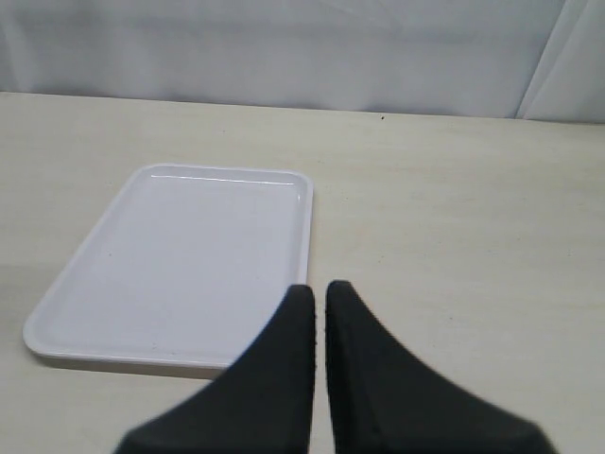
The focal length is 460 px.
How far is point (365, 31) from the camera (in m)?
0.611
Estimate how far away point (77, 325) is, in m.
0.339
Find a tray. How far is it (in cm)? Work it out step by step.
Pixel: (190, 260)
Edge pixels: (71, 259), (305, 273)
Apparent size = sqrt((305 - 71)^2 + (273 - 259)^2) = 234 px
Real size ≈ 19.2 cm
Distance = focal length * real size / apparent size = 460 * 19.2 / 234 = 37.7 cm
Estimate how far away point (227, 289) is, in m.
0.372
